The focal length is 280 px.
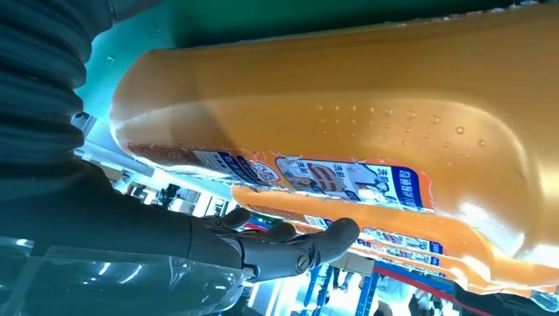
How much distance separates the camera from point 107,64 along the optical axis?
0.245 metres

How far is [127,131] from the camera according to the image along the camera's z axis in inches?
6.17

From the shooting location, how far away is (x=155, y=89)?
137 millimetres
